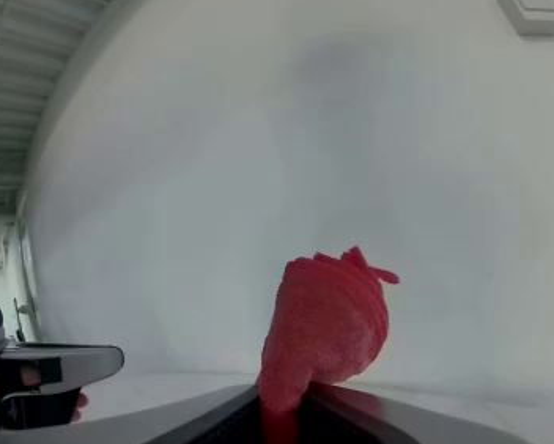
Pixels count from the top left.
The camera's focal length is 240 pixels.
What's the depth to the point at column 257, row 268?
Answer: 44.3 cm
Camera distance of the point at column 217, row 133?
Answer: 49.4 cm
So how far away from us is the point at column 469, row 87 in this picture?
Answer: 27.1 cm
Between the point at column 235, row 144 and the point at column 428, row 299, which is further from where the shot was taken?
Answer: the point at column 235, row 144
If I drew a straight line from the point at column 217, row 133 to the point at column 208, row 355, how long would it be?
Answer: 50.6 cm
